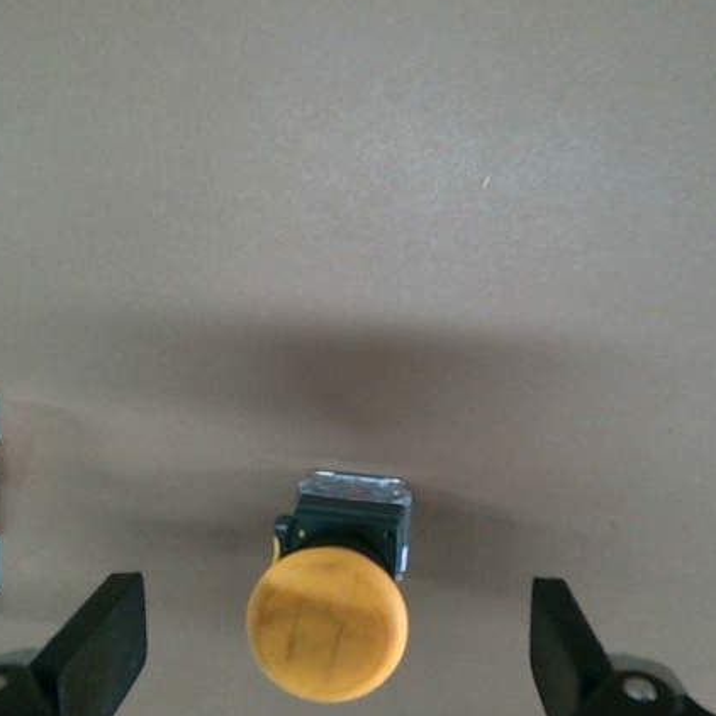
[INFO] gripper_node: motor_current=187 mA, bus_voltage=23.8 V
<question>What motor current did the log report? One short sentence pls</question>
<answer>The log reported a motor current of 187 mA.</answer>
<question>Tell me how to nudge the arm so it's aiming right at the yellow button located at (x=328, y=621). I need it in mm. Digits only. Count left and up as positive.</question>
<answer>[3, -2]</answer>
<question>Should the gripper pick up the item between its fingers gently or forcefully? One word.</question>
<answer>Gently</answer>
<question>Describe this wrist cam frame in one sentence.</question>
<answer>A round yellow push button with a dark body and a clear end piece lies on a plain greyish-beige surface, with two black gripper fingers at the bottom corners.</answer>
